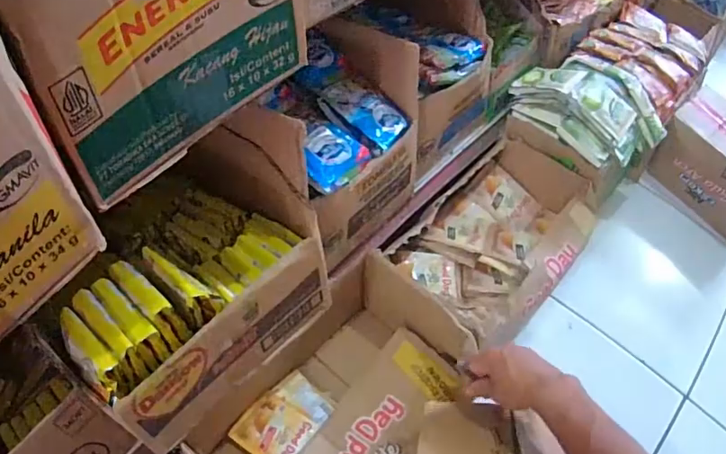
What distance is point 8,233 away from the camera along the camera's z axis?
0.280m

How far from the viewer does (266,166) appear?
637 millimetres

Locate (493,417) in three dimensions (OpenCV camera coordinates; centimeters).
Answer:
(16.0, 22.4, 62.9)

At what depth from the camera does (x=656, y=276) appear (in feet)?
3.113

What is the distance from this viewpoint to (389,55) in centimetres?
69.9

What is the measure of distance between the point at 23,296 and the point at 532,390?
0.467 meters

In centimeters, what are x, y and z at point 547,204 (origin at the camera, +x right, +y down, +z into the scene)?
(33.6, -4.9, 98.0)

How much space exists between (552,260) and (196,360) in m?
0.573

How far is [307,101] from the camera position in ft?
2.290

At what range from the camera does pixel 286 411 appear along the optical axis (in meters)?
0.782

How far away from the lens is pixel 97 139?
335 mm

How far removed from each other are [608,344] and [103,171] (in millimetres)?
832

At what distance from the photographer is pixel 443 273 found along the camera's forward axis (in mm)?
902

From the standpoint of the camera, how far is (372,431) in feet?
2.448

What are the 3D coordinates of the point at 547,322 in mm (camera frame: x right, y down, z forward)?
(328, 159, 934)

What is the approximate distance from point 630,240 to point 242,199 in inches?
29.12
